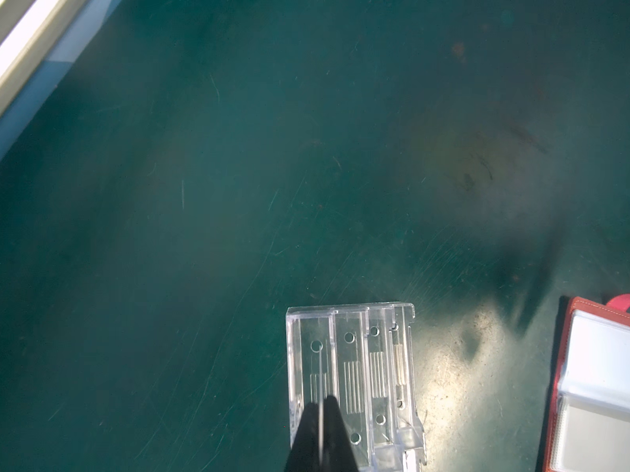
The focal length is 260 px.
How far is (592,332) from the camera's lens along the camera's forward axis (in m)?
0.231

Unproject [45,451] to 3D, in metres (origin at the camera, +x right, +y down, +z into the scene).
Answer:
(-0.196, 0.147, 0.187)

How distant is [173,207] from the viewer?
0.220 m

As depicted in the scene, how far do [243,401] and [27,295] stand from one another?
0.593 ft

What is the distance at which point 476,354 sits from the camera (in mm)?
223

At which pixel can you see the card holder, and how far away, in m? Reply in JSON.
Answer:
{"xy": [616, 367], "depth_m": 0.226}

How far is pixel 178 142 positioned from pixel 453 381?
302mm

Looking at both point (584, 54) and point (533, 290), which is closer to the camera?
point (533, 290)

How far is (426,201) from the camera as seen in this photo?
0.240m

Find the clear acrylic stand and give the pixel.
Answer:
[354, 360]

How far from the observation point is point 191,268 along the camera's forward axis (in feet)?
0.704

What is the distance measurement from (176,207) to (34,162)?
115 millimetres

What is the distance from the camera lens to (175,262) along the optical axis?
0.702ft

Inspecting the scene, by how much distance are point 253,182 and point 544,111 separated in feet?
0.958

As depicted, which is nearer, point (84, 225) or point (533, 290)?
point (84, 225)

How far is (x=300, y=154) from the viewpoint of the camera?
0.775ft

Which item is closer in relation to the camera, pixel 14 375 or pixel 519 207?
pixel 14 375

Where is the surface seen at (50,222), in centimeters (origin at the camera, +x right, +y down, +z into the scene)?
(-20.7, -1.0, 21.1)

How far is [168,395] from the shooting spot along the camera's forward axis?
0.653 feet
